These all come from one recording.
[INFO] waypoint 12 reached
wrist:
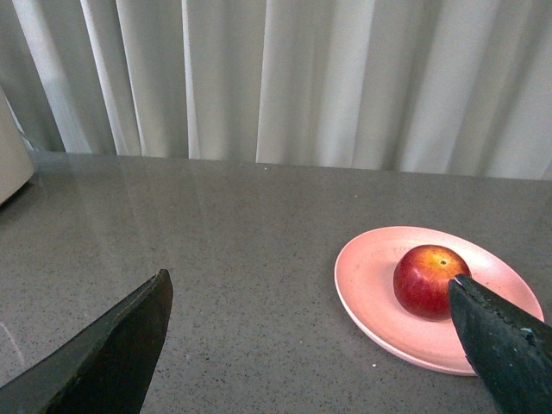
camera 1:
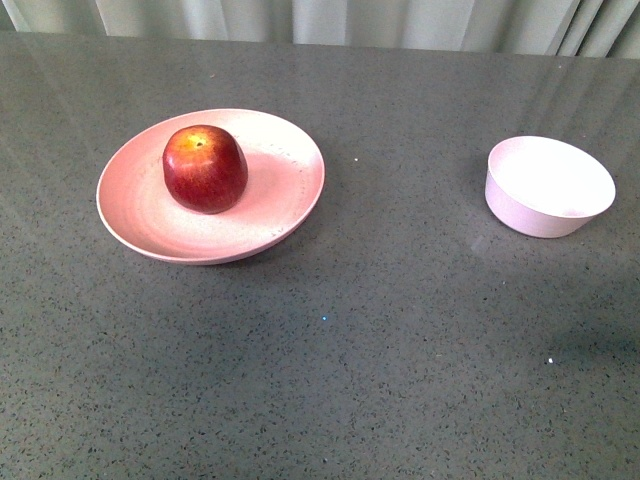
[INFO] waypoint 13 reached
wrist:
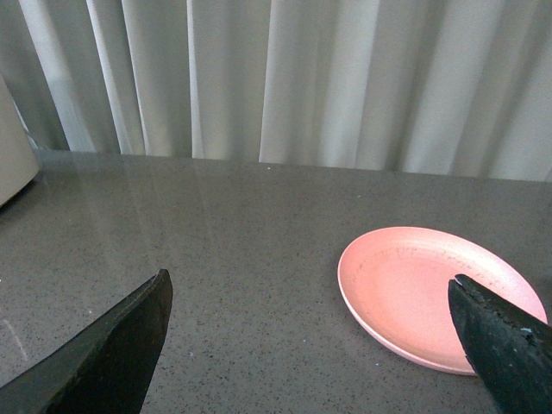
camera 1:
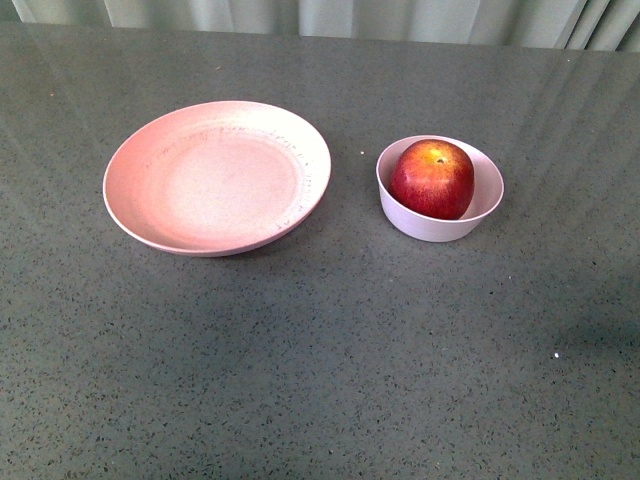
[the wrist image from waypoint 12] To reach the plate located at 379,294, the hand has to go right.
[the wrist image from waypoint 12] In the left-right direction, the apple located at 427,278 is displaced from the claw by 0.148 metres right.
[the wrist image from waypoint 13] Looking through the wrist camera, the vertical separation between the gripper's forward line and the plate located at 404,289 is 0.225 metres down.
